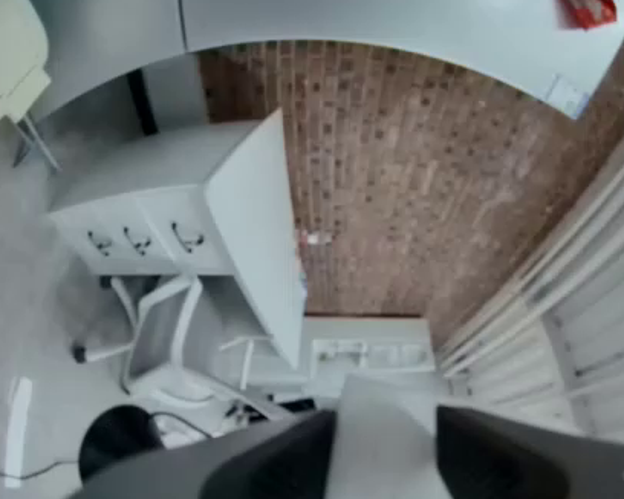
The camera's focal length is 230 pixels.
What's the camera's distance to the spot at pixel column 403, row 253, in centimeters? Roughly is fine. 151 centimeters.
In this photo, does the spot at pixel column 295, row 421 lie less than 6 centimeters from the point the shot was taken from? No.
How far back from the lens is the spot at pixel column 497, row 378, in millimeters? 1732 millimeters.
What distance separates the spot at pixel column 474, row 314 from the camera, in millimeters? 1970 millimeters.
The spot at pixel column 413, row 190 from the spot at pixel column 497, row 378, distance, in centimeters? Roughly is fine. 237 centimeters.
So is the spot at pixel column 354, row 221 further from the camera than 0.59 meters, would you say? Yes.
